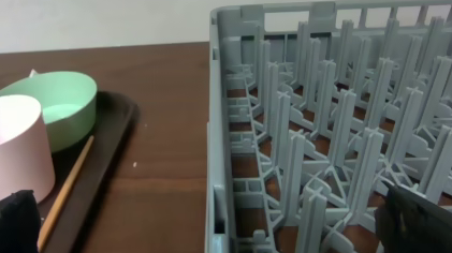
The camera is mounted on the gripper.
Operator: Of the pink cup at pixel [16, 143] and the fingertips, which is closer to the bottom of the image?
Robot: The fingertips are closer to the bottom edge than the pink cup at pixel [16, 143].
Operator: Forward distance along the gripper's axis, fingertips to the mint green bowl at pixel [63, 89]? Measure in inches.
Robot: 12.7 in along the approach axis.
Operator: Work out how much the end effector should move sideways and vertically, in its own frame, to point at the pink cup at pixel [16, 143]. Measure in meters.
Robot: Aligning the claw with the pink cup at pixel [16, 143] in the gripper's own frame takes 0.142 m to the left and 0.073 m down.
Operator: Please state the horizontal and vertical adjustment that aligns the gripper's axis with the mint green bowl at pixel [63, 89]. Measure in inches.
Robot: It's 6.9 in to the left and 4.2 in down.
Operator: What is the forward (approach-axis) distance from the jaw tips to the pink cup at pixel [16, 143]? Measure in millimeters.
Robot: About 150 mm.
